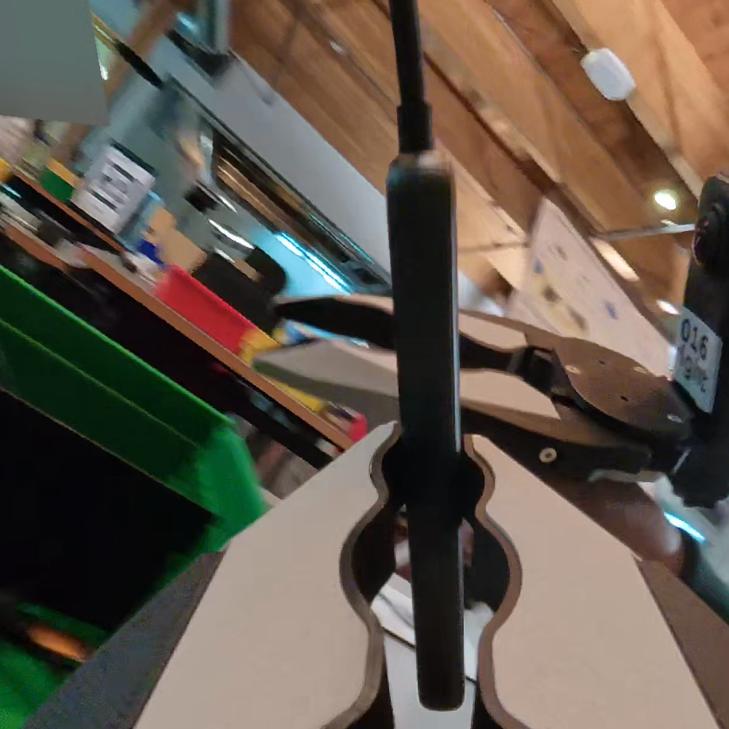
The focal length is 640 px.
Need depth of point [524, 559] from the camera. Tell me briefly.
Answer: Maybe 0.088 m.
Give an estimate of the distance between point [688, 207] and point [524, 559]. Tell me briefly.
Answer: Roughly 4.984 m.
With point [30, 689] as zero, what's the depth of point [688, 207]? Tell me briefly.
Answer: 4.187 m farther.
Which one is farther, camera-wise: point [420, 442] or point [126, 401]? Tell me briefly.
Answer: Looks like point [126, 401].
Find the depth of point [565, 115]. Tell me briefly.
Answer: 4.842 m.
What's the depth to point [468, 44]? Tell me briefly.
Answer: 4.670 m, roughly.
